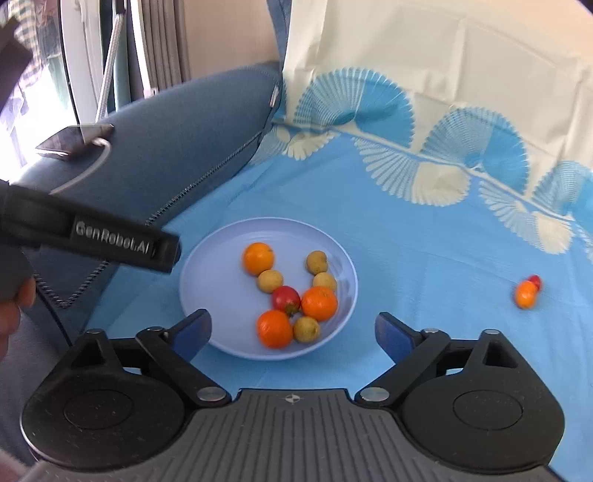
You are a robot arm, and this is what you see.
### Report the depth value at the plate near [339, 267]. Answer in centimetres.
Its depth is about 31.8 centimetres.

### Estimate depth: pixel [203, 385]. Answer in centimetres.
Roughly 6.0 centimetres.

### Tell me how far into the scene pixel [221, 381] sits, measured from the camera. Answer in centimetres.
Depth: 23.2 centimetres.

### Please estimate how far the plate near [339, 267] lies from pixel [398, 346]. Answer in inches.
Approximately 8.4 inches.

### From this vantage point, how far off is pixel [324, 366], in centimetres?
The camera is 24.9 centimetres from pixel [324, 366].

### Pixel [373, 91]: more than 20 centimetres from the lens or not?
Yes.

